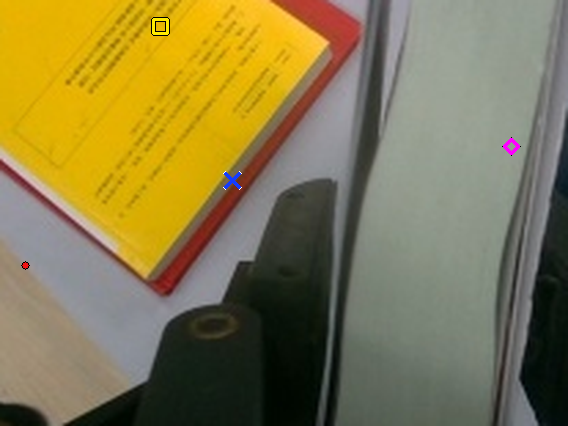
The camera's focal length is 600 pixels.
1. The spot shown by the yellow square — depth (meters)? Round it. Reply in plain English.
Seen from the camera, the spot shown by the yellow square lies at a depth of 0.31 m.
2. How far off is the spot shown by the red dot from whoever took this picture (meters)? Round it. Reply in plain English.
From where the picture was taken, the spot shown by the red dot is about 0.34 m away.
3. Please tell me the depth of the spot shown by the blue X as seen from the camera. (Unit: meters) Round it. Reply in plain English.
The spot shown by the blue X sits 0.31 m from the camera.
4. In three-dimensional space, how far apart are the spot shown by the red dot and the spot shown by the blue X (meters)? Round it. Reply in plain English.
From the spot shown by the red dot to the spot shown by the blue X it is 0.12 m.
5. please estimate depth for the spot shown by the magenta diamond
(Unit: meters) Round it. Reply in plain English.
From the lens, the spot shown by the magenta diamond is about 0.07 m away.
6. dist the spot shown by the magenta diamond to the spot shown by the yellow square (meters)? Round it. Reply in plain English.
The straight-line distance between the spot shown by the magenta diamond and the spot shown by the yellow square is 0.27 m.
